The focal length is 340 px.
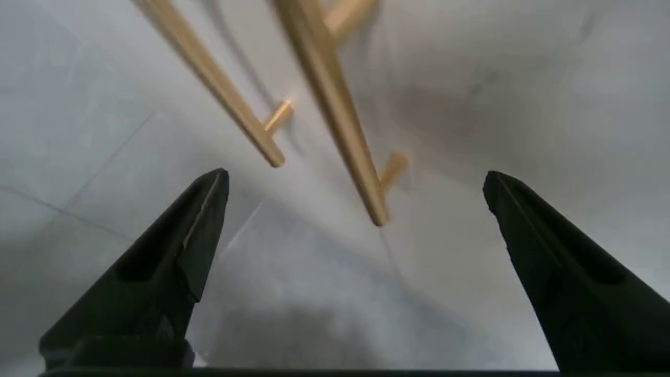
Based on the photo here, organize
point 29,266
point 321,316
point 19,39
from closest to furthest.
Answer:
1. point 19,39
2. point 29,266
3. point 321,316

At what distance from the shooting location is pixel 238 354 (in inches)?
29.72

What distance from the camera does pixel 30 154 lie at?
0.457 m

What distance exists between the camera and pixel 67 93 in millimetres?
445

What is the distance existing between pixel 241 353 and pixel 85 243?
15.27 inches

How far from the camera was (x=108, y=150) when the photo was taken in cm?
53.2

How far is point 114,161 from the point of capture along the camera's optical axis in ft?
1.813

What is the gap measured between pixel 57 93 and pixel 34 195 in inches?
6.29

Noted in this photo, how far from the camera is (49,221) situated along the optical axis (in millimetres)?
523

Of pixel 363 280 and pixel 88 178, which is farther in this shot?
pixel 363 280

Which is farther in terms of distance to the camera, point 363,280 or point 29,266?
point 363,280

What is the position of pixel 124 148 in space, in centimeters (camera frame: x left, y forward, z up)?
(33.6, 54.7, 6.4)

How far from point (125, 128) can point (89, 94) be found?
2.89 inches

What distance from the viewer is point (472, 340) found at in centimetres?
64.8

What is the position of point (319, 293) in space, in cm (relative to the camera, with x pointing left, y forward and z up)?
(3.1, 76.2, -23.4)

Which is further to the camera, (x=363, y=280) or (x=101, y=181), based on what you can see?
(x=363, y=280)

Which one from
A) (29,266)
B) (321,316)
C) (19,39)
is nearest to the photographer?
(19,39)

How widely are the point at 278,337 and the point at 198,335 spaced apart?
208 millimetres

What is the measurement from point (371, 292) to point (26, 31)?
2.229ft

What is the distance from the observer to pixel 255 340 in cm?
75.6

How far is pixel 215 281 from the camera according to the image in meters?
0.849

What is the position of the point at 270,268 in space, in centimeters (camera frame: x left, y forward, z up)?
(15.1, 82.0, -19.2)

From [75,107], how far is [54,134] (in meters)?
0.047
